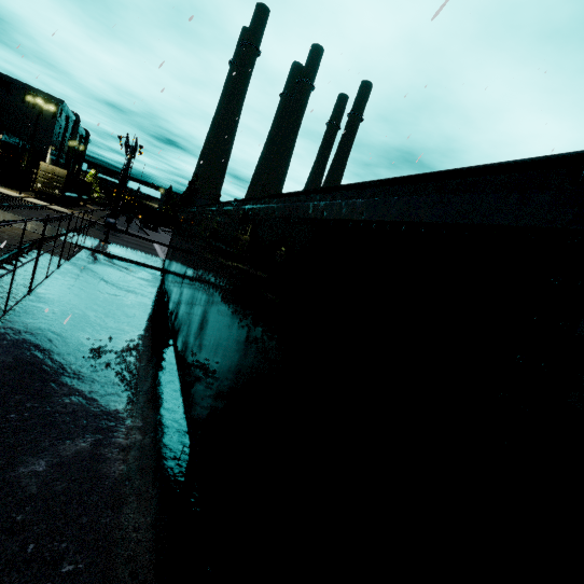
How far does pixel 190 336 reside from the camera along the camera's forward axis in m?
5.46

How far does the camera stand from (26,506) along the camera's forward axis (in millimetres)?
3704

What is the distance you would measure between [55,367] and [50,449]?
2421 mm

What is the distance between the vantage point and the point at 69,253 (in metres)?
16.3

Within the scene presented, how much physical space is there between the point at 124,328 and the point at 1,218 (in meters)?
14.8

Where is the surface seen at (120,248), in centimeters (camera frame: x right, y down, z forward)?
(-1161, -285, 2361)

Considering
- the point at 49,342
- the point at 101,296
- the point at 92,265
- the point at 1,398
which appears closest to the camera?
the point at 1,398

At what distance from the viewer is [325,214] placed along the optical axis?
234 centimetres

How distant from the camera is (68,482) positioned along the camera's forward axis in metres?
4.20

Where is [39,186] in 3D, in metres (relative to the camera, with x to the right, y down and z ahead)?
(-28.29, -11.57, 39.76)

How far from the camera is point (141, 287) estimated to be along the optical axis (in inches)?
646

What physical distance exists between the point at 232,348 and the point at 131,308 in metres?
10.4

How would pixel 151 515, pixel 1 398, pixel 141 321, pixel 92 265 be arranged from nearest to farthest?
pixel 151 515 → pixel 1 398 → pixel 141 321 → pixel 92 265

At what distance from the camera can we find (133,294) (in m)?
14.5

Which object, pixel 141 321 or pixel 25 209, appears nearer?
pixel 141 321

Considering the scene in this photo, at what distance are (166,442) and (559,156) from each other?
6.13m

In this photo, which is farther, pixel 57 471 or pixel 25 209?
pixel 25 209

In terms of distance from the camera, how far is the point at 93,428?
5352mm

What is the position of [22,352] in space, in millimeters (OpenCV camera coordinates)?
(-4990, 1141, 6391)

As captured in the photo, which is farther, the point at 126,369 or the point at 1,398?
the point at 126,369

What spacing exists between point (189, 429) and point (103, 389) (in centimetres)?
359

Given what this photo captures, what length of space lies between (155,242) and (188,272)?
35.4 m

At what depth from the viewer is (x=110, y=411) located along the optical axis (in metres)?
5.95
